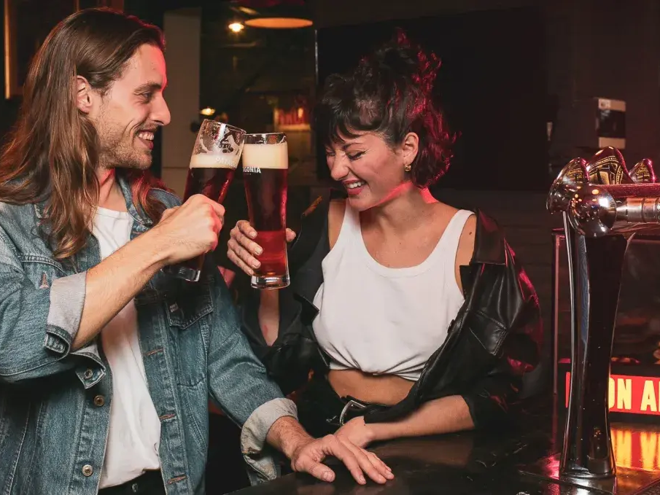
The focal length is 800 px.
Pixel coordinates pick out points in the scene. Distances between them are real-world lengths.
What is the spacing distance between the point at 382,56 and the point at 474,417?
99 cm

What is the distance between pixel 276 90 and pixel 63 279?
9.73 feet

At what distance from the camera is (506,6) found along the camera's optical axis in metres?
3.50

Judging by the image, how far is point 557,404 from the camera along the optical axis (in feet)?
6.10

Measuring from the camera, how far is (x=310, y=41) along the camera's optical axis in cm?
420

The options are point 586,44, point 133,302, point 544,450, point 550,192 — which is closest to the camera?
point 550,192

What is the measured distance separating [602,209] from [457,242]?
34.8 inches

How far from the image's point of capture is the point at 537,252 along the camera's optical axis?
3.49 meters

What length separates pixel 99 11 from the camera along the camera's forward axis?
186cm

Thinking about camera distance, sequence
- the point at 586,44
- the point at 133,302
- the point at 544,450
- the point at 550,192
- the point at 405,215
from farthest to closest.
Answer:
the point at 586,44
the point at 405,215
the point at 133,302
the point at 544,450
the point at 550,192

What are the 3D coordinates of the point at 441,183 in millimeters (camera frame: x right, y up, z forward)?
(502, 289, 3578)

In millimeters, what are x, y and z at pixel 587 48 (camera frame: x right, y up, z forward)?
(1073, 830, 3311)

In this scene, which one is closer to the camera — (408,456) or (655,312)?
(408,456)

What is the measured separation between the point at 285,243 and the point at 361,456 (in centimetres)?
53

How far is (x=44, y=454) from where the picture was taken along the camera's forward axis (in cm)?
165

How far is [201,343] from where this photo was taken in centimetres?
192

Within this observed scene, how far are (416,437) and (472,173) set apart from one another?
1.97m

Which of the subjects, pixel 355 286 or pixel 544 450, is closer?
pixel 544 450

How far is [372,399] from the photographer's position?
207cm

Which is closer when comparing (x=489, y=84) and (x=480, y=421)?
(x=480, y=421)

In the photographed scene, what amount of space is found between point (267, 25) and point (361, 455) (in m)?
3.28

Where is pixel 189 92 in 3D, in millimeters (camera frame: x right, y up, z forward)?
(-795, 878, 4500)

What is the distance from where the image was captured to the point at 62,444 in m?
1.65
